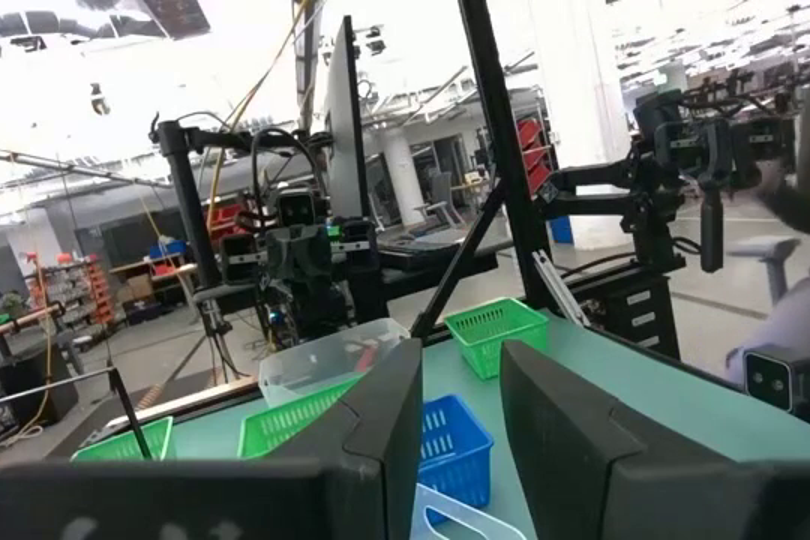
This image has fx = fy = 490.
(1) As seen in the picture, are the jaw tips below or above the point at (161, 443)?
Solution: above
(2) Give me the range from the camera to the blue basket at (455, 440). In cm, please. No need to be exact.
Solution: 42 cm
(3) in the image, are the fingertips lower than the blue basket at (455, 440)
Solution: no
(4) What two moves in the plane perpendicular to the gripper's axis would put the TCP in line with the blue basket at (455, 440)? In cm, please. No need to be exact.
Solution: right by 2 cm; down by 23 cm
